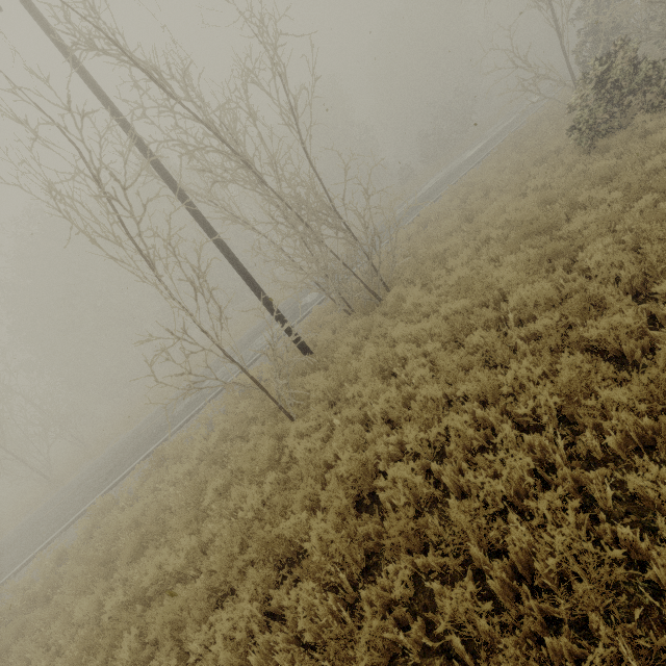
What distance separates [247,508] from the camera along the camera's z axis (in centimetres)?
593

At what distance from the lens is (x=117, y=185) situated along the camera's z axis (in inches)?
1174

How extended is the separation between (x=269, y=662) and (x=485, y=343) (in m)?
5.66

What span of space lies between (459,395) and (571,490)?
2505 millimetres

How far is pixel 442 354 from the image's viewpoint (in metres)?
6.74

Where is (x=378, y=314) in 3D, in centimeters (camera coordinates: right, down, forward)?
(145, -58, 1064)

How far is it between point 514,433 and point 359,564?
273 cm

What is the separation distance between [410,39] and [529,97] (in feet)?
71.1

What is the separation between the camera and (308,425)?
24.1 feet

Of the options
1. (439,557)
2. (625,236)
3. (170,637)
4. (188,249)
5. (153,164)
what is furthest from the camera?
(188,249)

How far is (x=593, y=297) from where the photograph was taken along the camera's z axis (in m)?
5.16

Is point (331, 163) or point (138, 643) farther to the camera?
point (331, 163)

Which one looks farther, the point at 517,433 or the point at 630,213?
the point at 630,213

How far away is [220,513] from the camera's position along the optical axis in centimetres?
704

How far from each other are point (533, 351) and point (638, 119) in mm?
9503

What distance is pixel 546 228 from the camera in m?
8.13

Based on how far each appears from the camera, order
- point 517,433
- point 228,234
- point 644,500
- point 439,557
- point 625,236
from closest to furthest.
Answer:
point 644,500 → point 439,557 → point 517,433 → point 625,236 → point 228,234

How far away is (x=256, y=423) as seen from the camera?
9.59 metres

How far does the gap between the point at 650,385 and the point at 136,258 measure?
110ft

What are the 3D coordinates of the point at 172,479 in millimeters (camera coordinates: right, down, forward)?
(-4741, 4312, 9820)

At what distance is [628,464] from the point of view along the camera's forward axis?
3.54 metres

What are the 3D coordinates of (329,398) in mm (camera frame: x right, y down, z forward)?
(-92, 1645, 8422)

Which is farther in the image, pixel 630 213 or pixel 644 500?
pixel 630 213
